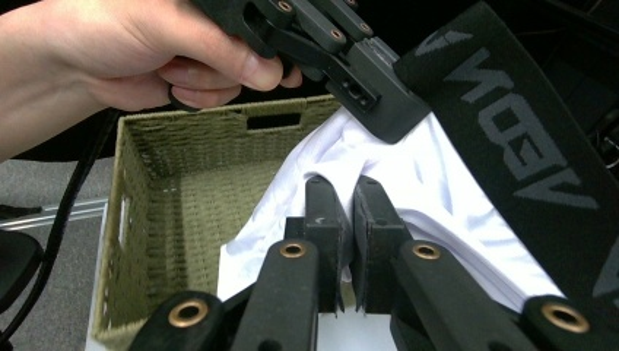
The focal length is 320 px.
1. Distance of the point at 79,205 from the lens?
About 46.8 inches.
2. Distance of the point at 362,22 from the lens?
About 5.9 inches.
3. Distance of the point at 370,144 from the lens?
About 4.6 inches.
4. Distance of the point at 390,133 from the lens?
About 4.8 inches.
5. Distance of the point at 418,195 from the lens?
About 3.6 inches.
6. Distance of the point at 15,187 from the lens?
About 47.7 inches.
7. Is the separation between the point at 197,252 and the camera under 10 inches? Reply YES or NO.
NO.
